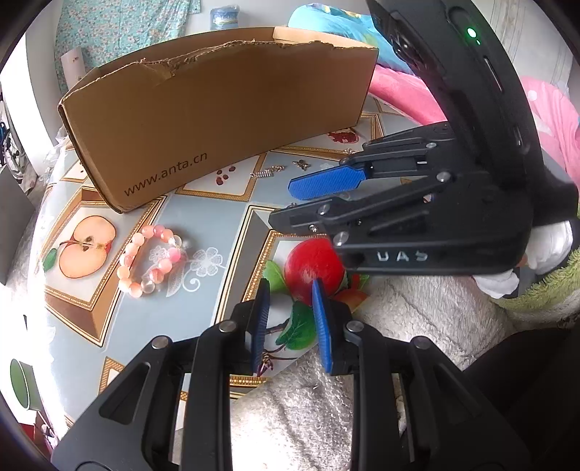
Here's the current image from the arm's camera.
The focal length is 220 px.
farther item, the point at [421, 310] vs the point at [298, 92]	the point at [298, 92]
farther item, the point at [150, 331] vs the point at [268, 167]	the point at [268, 167]
farther item, the point at [240, 144] vs the point at [193, 300]	the point at [240, 144]
the point at [236, 354] camera depth	71 mm
real distance the point at [298, 92] to the point at [236, 354]	203 mm
